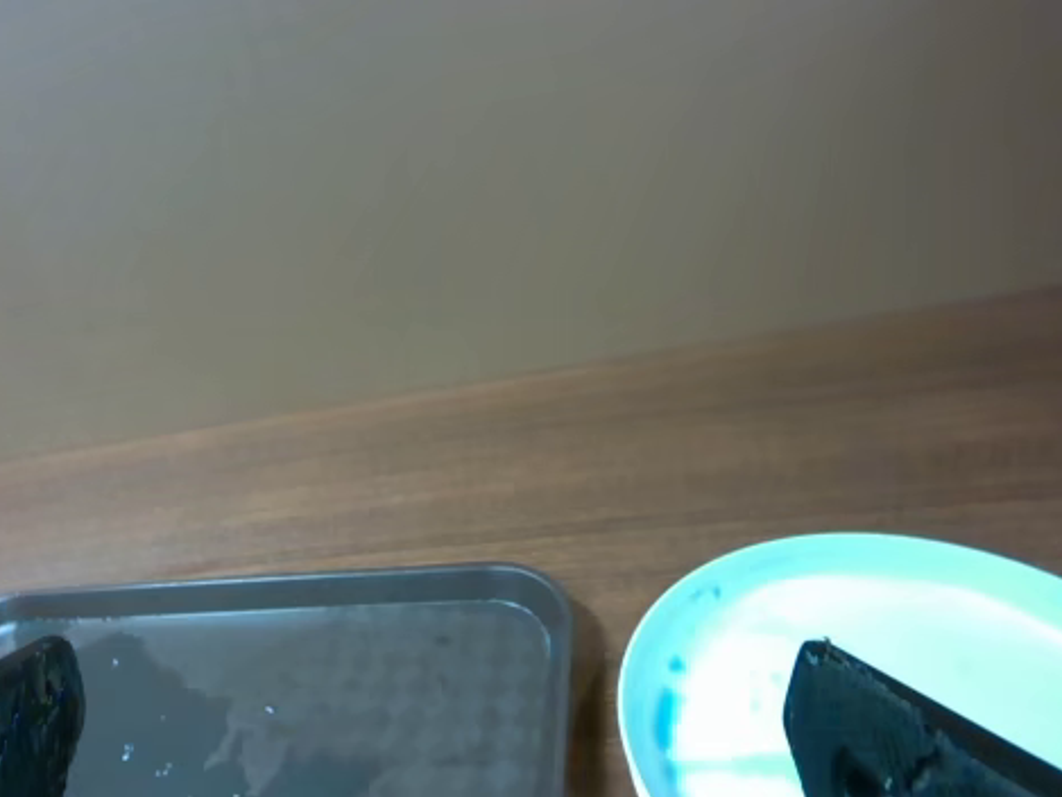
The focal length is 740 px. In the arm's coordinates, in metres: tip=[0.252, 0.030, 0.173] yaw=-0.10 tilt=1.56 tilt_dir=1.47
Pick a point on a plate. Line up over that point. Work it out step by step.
Plate: at (988, 632)
Going straight down, the gripper lands: below the picture
Error right in the picture: about 0.176 m
Error up in the picture: about 0.148 m
Picture right, in the arm's axes = (cos(yaw), sin(yaw)) = (cos(-0.10), sin(-0.10)) = (0.995, -0.100)
Picture up, in the arm's axes = (-sin(yaw), cos(yaw)) = (0.100, 0.995)
Move = error right * picture right + error up * picture up = 0.176 * (0.995, -0.100) + 0.148 * (0.100, 0.995) = (0.190, 0.130) m
New position = tip + move = (0.252, 0.030) + (0.190, 0.130) = (0.442, 0.160) m
Distance to move = sqrt(0.190^2 + 0.130^2) = 0.230 m
Lined up to begin with (within 0.02 m)? 0.230 >= 0.02, so no
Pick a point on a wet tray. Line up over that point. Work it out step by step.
Wet tray: at (347, 693)
Going straight down, the gripper lands: below the picture
Error right in the picture: about -0.089 m
Error up in the picture: about 0.184 m
Picture right, in the arm's axes = (cos(yaw), sin(yaw)) = (cos(-0.10), sin(-0.10)) = (0.995, -0.100)
Picture up, in the arm's axes = (-sin(yaw), cos(yaw)) = (0.100, 0.995)
Move = error right * picture right + error up * picture up = -0.089 * (0.995, -0.100) + 0.184 * (0.100, 0.995) = (-0.070, 0.192) m
New position = tip + move = (0.252, 0.030) + (-0.070, 0.192) = (0.182, 0.222) m
Distance to move = sqrt((-0.070)^2 + 0.192^2) = 0.204 m
Lined up to begin with (within 0.02 m)? 0.204 >= 0.02, so no
